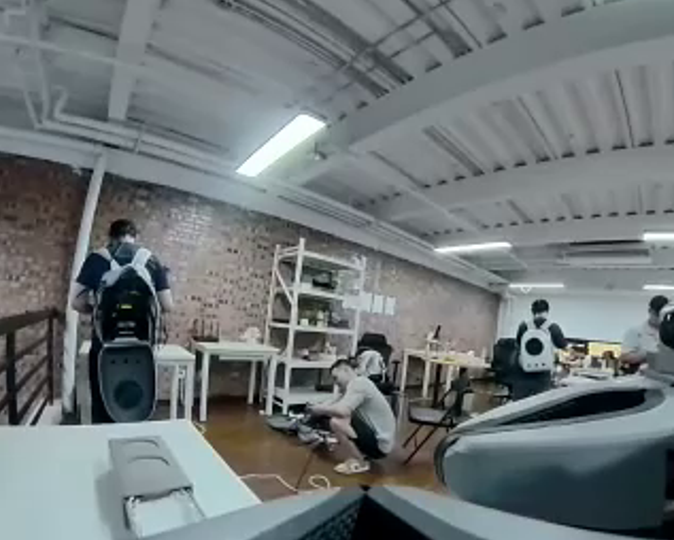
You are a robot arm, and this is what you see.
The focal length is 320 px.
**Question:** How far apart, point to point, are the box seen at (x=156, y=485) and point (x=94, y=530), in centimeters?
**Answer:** I'd say 11.6 cm.

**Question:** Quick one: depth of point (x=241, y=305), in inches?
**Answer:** Its depth is about 138.7 in.

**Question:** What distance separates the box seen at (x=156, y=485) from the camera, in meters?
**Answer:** 0.378 m, roughly.

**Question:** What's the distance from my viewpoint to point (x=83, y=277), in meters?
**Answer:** 1.519 m from the camera.

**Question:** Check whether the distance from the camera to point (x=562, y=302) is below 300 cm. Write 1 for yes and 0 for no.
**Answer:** 0

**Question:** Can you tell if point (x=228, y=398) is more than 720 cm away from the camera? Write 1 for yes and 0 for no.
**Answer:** 0

